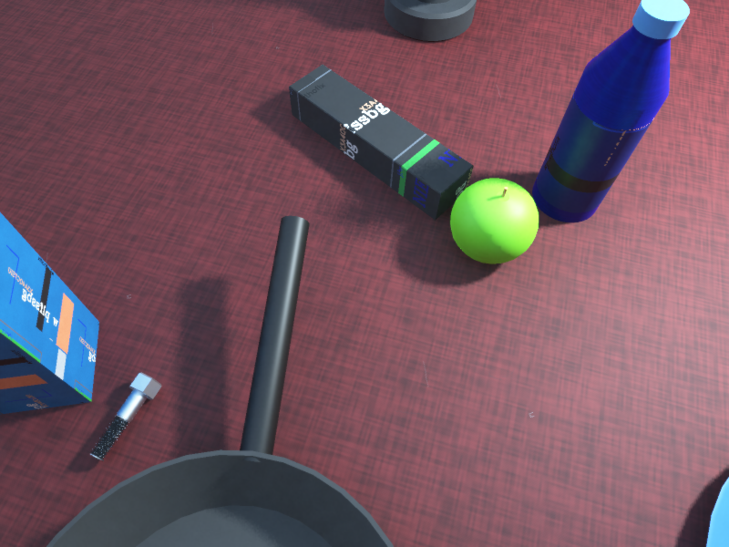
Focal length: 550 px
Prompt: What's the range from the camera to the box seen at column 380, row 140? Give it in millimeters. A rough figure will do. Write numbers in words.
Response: Four hundred ninety-seven millimetres

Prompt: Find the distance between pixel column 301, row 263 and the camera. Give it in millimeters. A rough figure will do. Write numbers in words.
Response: Four hundred millimetres

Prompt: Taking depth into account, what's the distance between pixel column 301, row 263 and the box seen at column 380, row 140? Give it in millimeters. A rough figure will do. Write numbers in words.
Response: One hundred sixty millimetres

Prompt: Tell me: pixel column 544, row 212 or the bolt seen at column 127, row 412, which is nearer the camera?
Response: The bolt seen at column 127, row 412

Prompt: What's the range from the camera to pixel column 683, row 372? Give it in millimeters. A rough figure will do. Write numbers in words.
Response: Four hundred twenty-nine millimetres

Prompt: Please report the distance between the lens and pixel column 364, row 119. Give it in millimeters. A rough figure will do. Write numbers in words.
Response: Five hundred ten millimetres

